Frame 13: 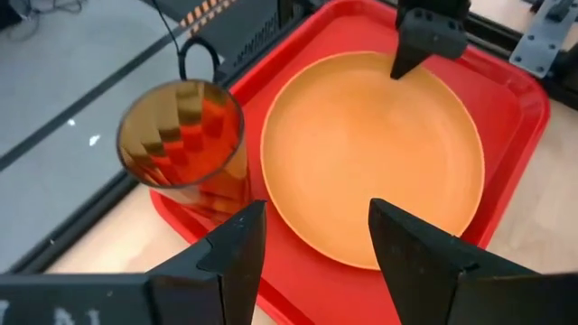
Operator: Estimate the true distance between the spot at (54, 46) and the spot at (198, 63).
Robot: 872mm
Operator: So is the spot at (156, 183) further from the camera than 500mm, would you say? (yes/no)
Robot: No
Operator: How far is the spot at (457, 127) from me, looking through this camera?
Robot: 342mm
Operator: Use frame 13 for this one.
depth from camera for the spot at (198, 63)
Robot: 1440mm
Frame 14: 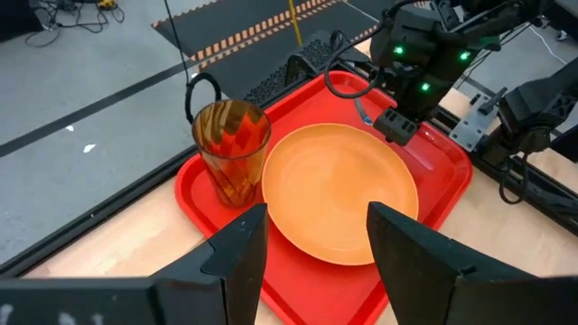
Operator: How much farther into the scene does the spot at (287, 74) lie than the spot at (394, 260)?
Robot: 557mm
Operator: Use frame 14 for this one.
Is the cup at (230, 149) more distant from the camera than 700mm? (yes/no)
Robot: No
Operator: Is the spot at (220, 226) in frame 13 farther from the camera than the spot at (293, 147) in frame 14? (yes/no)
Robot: No
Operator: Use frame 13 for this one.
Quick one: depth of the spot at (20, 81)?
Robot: 1489mm
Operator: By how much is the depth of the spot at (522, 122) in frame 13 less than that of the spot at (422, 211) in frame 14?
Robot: 107mm
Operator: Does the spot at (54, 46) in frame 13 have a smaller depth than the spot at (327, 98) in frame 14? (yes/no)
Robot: No
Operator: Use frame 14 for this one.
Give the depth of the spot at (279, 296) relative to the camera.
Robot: 389mm
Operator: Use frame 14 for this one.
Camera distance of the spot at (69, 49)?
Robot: 1730mm
